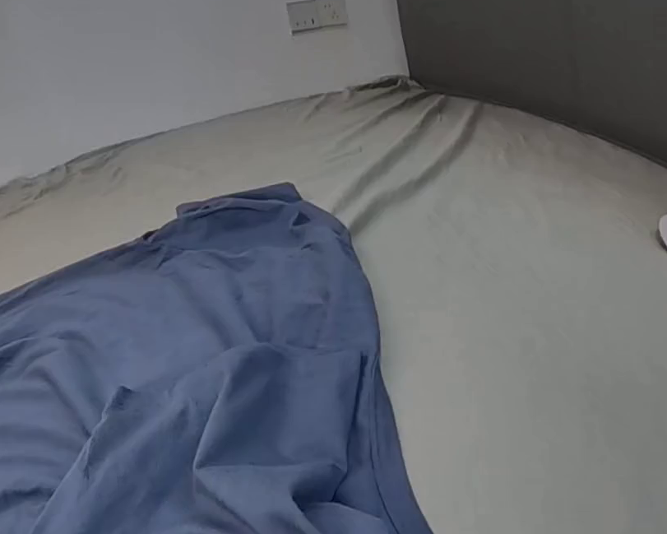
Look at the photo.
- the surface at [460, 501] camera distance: 8.3 inches.
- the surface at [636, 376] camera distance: 10.9 inches.
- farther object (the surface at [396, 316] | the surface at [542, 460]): The surface at [396, 316].
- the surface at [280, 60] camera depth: 53.8 inches.
